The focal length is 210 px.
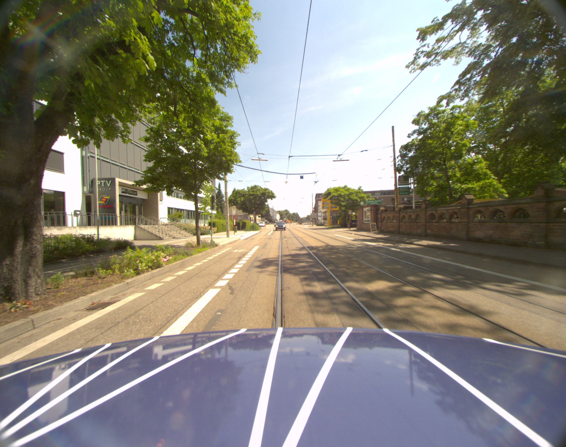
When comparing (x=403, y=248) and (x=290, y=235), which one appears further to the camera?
(x=290, y=235)

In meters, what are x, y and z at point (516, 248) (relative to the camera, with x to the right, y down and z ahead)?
(10.78, 1.18, 9.62)

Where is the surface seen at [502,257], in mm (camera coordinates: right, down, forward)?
(8807, 1369, 8340)

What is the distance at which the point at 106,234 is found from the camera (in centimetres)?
1484

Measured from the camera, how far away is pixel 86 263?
882cm

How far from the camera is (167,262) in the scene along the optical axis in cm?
757

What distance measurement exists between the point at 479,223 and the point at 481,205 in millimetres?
1036

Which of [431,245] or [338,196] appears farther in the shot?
[338,196]

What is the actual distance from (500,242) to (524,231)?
3.93ft

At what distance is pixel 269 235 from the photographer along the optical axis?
25.5 metres

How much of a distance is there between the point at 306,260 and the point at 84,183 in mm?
20781

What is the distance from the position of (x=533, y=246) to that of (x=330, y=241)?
9.85 meters

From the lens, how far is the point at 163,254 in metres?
8.23

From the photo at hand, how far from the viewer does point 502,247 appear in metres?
10.3

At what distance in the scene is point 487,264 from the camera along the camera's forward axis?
7.69 metres

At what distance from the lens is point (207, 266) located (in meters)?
8.23

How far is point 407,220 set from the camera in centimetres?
1809

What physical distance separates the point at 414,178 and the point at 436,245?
8.32m

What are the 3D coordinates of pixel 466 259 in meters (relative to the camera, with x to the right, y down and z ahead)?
(7.67, 1.51, 8.66)

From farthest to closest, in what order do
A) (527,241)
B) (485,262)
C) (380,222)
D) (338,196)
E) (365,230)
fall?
(338,196), (365,230), (380,222), (527,241), (485,262)

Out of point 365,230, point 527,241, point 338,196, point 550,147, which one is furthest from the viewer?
point 338,196

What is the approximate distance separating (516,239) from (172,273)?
15.2 metres

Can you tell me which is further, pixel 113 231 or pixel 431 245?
pixel 113 231
